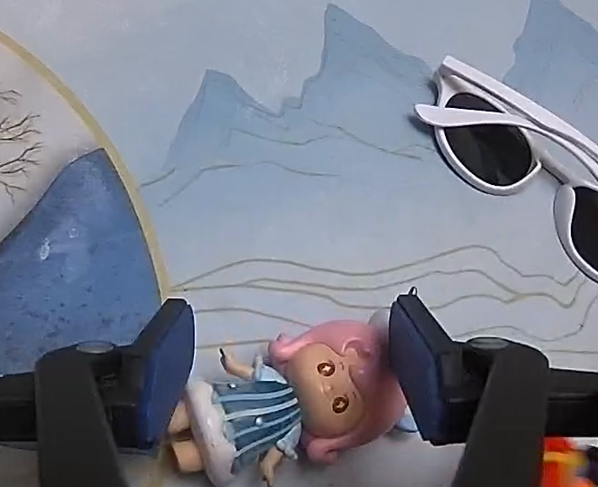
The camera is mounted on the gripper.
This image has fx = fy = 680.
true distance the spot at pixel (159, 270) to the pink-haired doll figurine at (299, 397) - 0.058 m
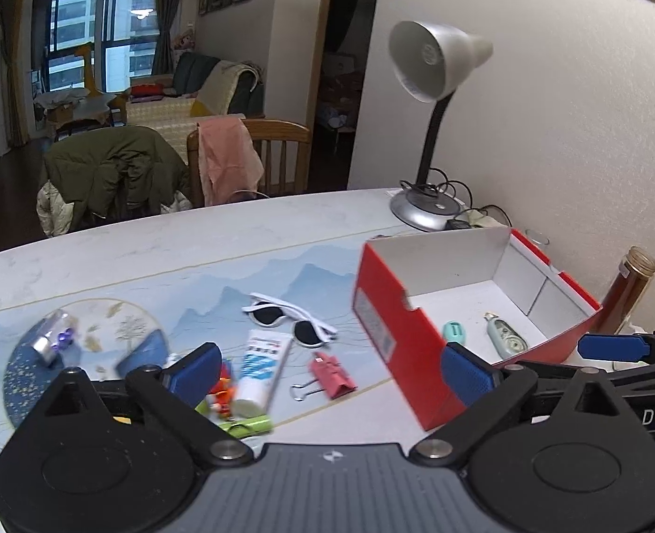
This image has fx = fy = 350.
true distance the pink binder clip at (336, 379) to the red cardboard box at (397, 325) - 0.090 m
